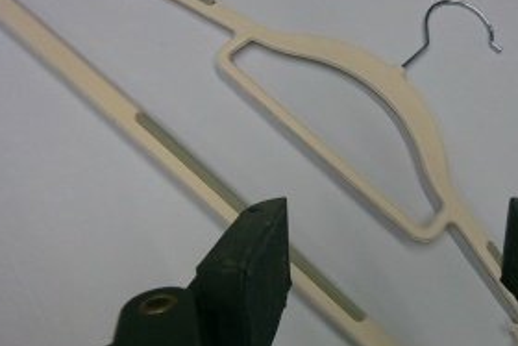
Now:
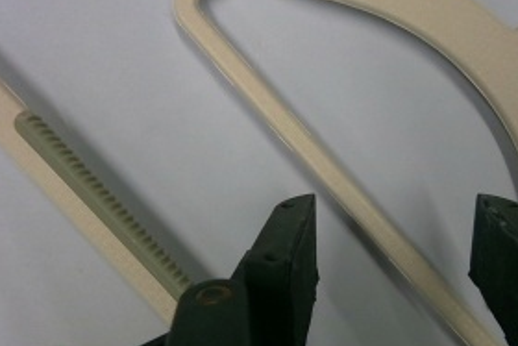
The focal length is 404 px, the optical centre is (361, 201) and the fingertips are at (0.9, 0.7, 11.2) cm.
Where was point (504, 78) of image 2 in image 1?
[391, 89]
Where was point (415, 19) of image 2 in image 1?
[341, 62]
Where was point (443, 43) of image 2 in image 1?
[359, 75]
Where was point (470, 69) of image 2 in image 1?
[376, 87]
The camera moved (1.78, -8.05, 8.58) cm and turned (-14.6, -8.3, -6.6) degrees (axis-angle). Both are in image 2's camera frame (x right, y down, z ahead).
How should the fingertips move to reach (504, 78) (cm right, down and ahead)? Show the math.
Match in image 1: (391, 89)
Lens distortion: small
With the camera's turn undone = (391, 89) rotated by (14.6, 8.3, 6.6) degrees = (479, -29)
Parallax in y = -29 − 78 = -107 px
Pixels from centre = -29 − 201 = -230 px
Depth = (focal length × move down − pixels from centre × move ahead) ÷ parallax = (404 × (-8.05) − (-230) × 8.58) ÷ (-107) = (-3252.2 − (-1973.4)) ÷ (-107) = -1278.8 ÷ (-107) = 12.0 cm
Right of the camera = (x − centre x) × depth ÷ focal length = (504 − 361) × 12.0 ÷ 404 = 4.2 cm
Down from the camera = (y − centre y) × depth ÷ focal length = (78 − 201) × 12.0 ÷ 404 = -3.7 cm
From the fingertips = (right, down, depth) − fingertips = (4.2, -3.7, 12.0) − (0.9, 0.7, 11.2) = (3.3, -4.4, 0.8) cm
Between the fingers? no
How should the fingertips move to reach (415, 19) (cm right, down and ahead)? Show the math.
Match in image 1: (341, 62)
Lens distortion: small
With the camera's turn undone = (341, 62) rotated by (14.6, 8.3, 6.6) degrees = (426, -67)
Parallax in y = -67 − 19 = -86 px
Pixels from centre = -67 − 201 = -268 px
Depth = (focal length × move down − pixels from centre × move ahead) ÷ parallax = (404 × (-8.05) − (-268) × 8.58) ÷ (-86) = (-3252.2 − (-2299.44)) ÷ (-86) = -952.76 ÷ (-86) = 11.1 cm
Right of the camera = (x − centre x) × depth ÷ focal length = (415 − 361) × 11.1 ÷ 404 = 1.5 cm
Down from the camera = (y − centre y) × depth ÷ focal length = (19 − 201) × 11.1 ÷ 404 = -5.0 cm
From the fingertips = (right, down, depth) − fingertips = (1.5, -5.0, 11.1) − (0.9, 0.7, 11.2) = (0.6, -5.7, -0.1) cm
Between the fingers? no
